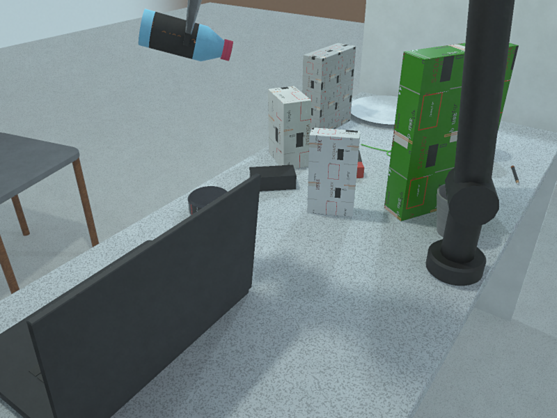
Farther one, point [336, 393] or the box at pixel [329, 84]? Of point [336, 393] and the box at pixel [329, 84], the one sitting further away is the box at pixel [329, 84].
For this image, determine the depth of the laptop at pixel [132, 315]. Seen from the camera, the laptop at pixel [132, 315] lies at a depth of 57.4 centimetres.
Which object, point [337, 210] or point [152, 349], has more distance to the camera? Of point [337, 210] and point [152, 349], the one with the larger depth is point [337, 210].
Please report the distance between the lens and point [32, 304]. In this image, the depth of point [32, 304] is roughly 79.6 centimetres.
